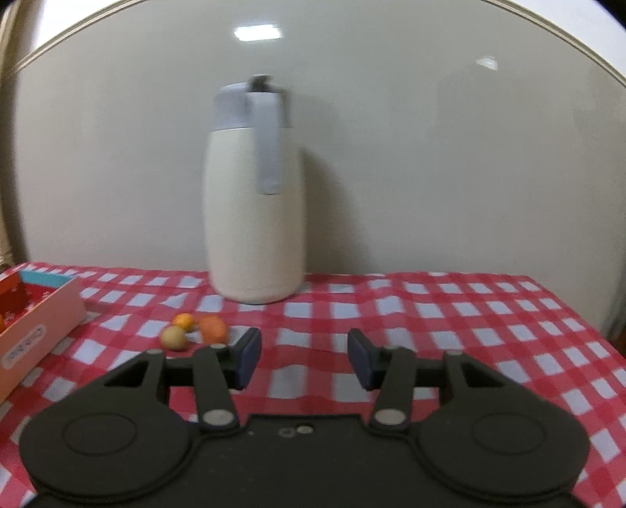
1. The yellowish round fruit seen at (173, 338) is how far from the camera in cm?
The depth at the yellowish round fruit seen at (173, 338) is 25.9cm.
2. depth from camera for the orange oblong fruit seen at (213, 327)
Measure in cm.
Seen from the camera, the orange oblong fruit seen at (213, 327) lies at a depth of 27.6cm.
3. The spot at pixel (180, 45) vs the small orange fruit seen at (183, 321): is the first one nearer the camera?
Nope
4. depth of the cream thermos jug seen at (256, 219)
Measure in cm.
The cream thermos jug seen at (256, 219) sits 31.9cm from the camera.
5. What depth does the camera see the checked tablecloth seen at (450, 313) at in cm?
From where the picture was taken, the checked tablecloth seen at (450, 313) is about 33.4cm away.
6. between the spot at pixel (130, 314) and the spot at pixel (472, 139) which is further from camera
Of the two, the spot at pixel (130, 314) and the spot at pixel (472, 139), the farther is the spot at pixel (472, 139).
7. Is distance camera to the spot at pixel (344, 131) smaller than 60cm?
Yep
